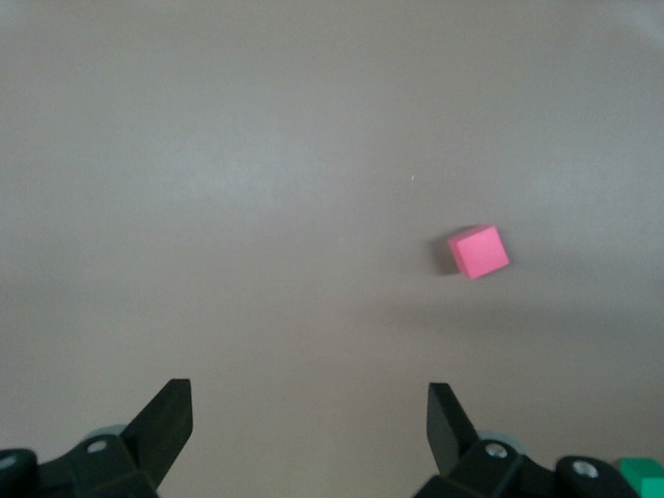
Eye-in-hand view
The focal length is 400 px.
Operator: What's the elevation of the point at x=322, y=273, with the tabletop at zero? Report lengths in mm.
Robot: 0
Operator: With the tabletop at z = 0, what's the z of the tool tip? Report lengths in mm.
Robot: 492
